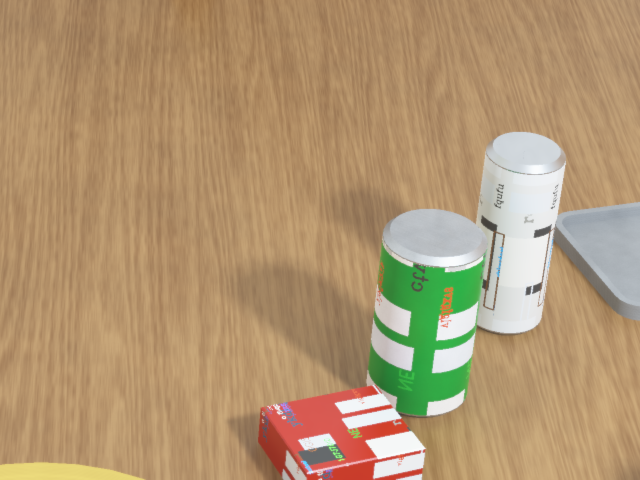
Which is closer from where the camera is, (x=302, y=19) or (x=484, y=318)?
(x=484, y=318)

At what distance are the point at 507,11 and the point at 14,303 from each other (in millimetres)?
634

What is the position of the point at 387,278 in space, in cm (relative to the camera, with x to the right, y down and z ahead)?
(4.2, 2.4, 140.7)

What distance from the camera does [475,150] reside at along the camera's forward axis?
175.7 centimetres

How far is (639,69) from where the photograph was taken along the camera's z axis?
190.0cm

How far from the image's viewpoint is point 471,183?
5.617ft

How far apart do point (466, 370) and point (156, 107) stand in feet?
1.448

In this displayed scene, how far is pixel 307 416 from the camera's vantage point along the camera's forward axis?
1392 mm

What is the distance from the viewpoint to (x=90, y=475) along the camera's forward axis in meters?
1.333

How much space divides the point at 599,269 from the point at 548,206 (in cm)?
12.9

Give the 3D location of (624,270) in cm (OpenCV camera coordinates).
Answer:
(21.8, 2.2, 161.6)

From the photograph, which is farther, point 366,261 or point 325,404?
point 366,261

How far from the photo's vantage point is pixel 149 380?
146.0cm

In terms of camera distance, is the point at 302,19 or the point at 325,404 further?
the point at 302,19

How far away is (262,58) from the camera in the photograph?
186.2cm

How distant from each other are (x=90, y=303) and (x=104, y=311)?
1.3cm

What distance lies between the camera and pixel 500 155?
147.6 cm
